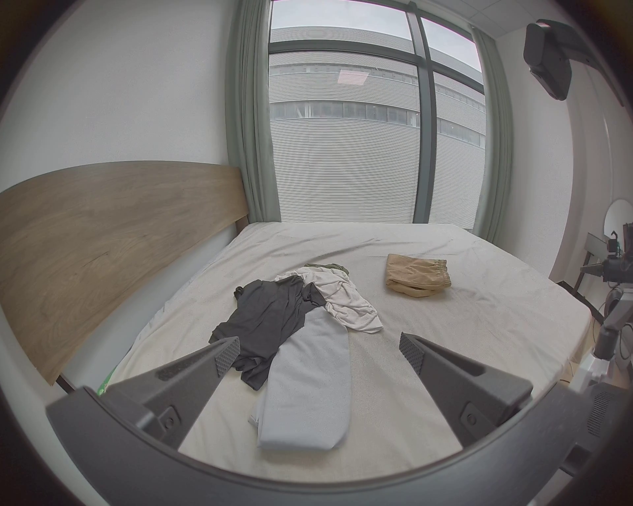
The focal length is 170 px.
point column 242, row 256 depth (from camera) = 789 millimeters.
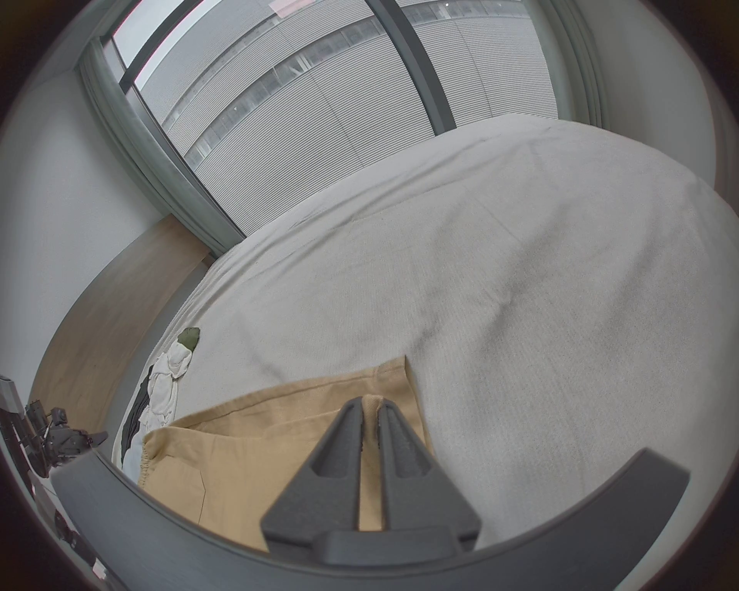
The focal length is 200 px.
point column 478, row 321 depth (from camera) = 135 millimeters.
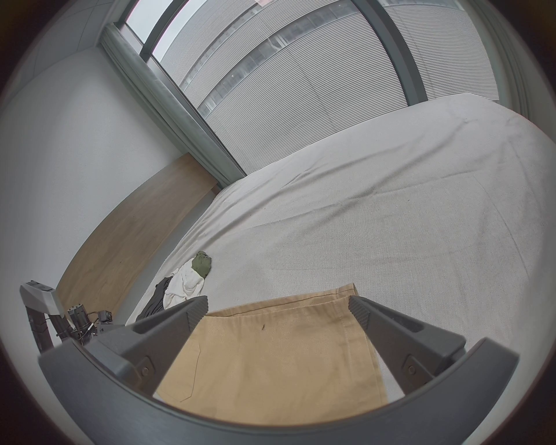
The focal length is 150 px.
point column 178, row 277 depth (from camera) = 415 millimeters.
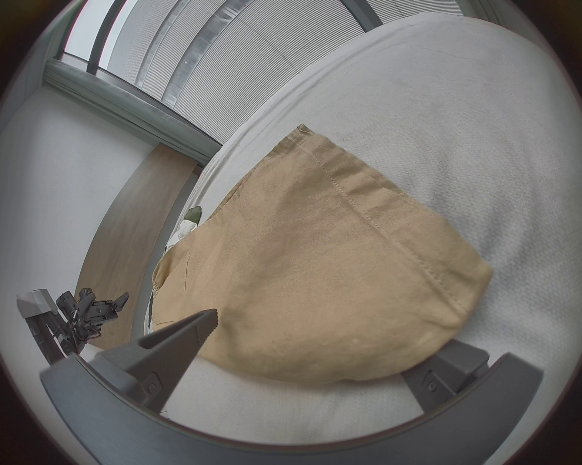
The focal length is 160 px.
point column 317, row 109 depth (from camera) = 200 millimeters.
